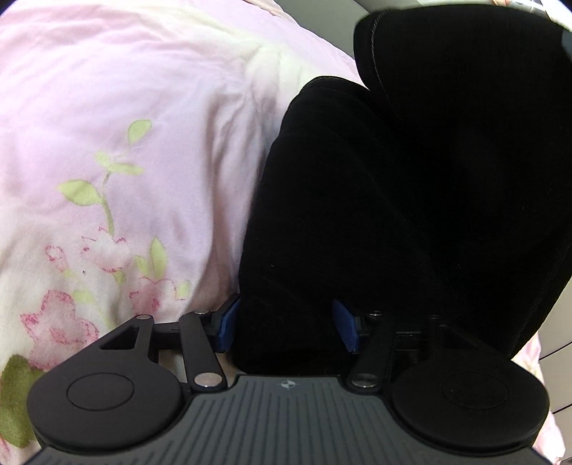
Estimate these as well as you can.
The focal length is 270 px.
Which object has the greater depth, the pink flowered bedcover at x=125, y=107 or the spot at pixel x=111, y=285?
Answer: The pink flowered bedcover at x=125, y=107 is more distant.
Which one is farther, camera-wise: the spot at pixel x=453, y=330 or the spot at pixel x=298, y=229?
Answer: The spot at pixel x=298, y=229 is the more distant one.
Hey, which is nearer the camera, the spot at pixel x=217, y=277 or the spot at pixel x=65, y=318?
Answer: The spot at pixel x=65, y=318 is nearer.
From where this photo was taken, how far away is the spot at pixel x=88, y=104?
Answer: Looks like 14.5 cm.
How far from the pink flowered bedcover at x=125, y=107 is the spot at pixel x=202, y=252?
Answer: They're about 13.5 cm apart.
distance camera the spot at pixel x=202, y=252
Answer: About 15.6 cm.
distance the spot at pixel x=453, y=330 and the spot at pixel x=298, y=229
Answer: Straight line: 9.8 cm.
